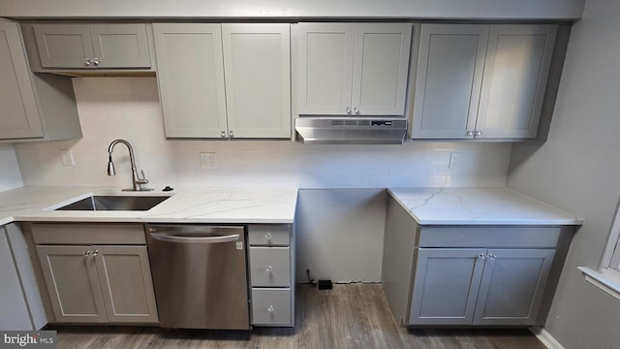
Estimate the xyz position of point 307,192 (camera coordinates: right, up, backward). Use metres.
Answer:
(-0.02, -0.15, -2.16)

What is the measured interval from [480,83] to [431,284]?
1.35 m

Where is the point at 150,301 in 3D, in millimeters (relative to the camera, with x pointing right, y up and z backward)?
(-1071, -856, -1697)

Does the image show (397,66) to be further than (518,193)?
No

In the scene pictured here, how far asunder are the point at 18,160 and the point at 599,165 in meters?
4.07

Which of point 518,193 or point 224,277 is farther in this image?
point 518,193

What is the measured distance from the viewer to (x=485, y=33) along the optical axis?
5.21ft

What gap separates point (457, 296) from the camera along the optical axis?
1678 millimetres

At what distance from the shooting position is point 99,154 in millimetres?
2090

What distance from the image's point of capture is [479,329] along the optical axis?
6.10 ft

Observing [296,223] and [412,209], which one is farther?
[296,223]

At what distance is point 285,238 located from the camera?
1.59 meters

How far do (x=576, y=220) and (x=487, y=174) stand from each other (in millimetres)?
690

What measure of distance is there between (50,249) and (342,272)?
83.7 inches

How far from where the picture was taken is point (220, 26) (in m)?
1.59

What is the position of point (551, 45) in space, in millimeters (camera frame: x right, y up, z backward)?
(1532, 820, -1601)

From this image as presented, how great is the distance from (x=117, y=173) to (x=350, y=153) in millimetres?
1958

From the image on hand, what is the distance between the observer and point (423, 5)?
1.54 m

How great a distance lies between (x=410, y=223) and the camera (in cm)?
167

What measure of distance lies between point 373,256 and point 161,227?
5.68ft

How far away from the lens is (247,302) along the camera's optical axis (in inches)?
66.3
